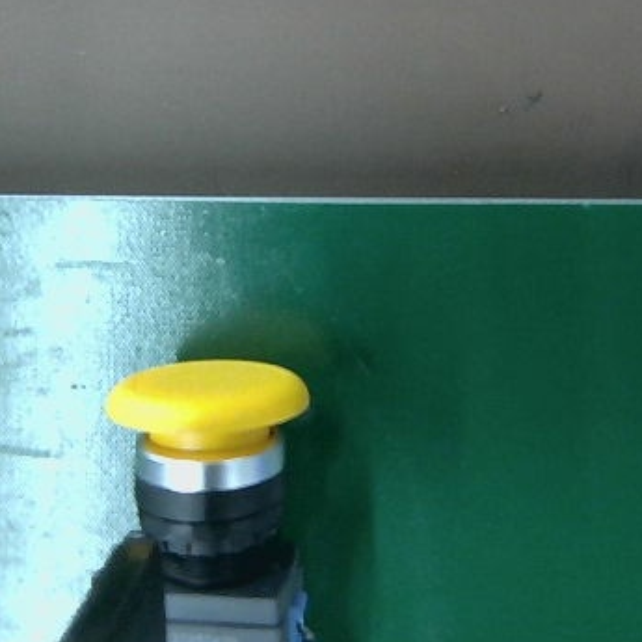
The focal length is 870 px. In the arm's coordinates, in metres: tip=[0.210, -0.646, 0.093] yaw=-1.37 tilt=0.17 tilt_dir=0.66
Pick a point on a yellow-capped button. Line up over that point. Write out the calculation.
Yellow-capped button: pixel (198, 408)
Spot straight below the gripper: (422, 515)
Offset right in the picture ≈ -0.042 m
Offset up in the picture ≈ 0.028 m
Picture right, in the arm's axes = (cos(yaw), sin(yaw)) = (cos(-1.37), sin(-1.37)) = (0.199, -0.980)
Picture up, in the arm's axes = (-sin(yaw), cos(yaw)) = (0.980, 0.199)
Move = offset right · picture right + offset up · picture up = -0.042 · (0.199, -0.980) + 0.028 · (0.980, 0.199) = (0.019, 0.047) m
Goal = tip + move = (0.210, -0.646) + (0.019, 0.047) = (0.229, -0.599) m
Length of the move = √(0.019² + 0.047²) = 0.051 m
Lined up to begin with (within 0.02 m)? 0.051 ≥ 0.02, so no
